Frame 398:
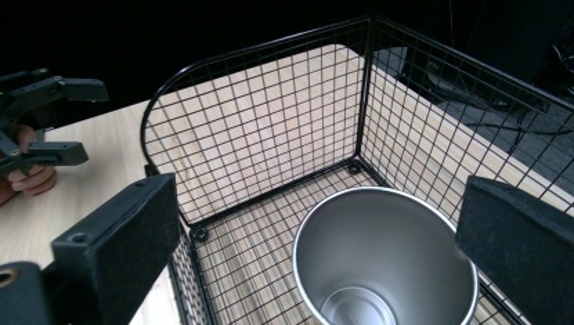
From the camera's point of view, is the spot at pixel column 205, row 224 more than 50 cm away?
No
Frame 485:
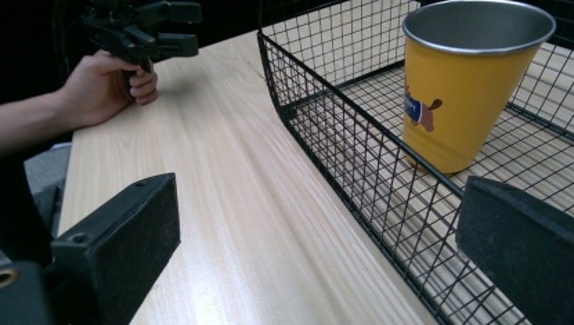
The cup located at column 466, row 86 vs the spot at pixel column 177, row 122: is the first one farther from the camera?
No
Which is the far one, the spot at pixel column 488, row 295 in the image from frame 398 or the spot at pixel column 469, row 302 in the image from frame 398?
The spot at pixel column 488, row 295 in the image from frame 398
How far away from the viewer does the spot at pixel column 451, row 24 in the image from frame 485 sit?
Around 23.0 cm
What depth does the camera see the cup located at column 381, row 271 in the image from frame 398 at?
Around 22.4 cm
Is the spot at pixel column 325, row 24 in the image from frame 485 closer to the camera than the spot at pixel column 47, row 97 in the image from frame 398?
No
